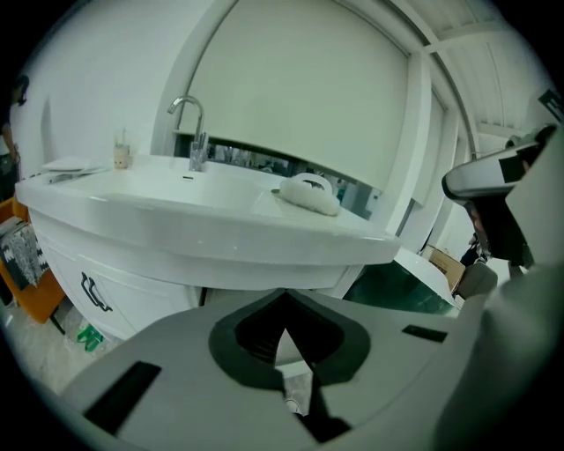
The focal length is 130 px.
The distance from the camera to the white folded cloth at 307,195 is 33cm.
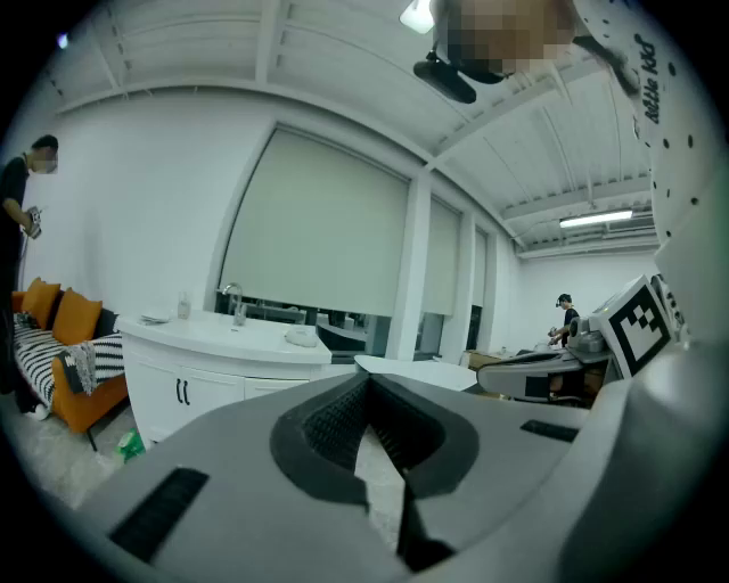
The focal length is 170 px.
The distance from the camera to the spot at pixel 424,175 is 170cm.
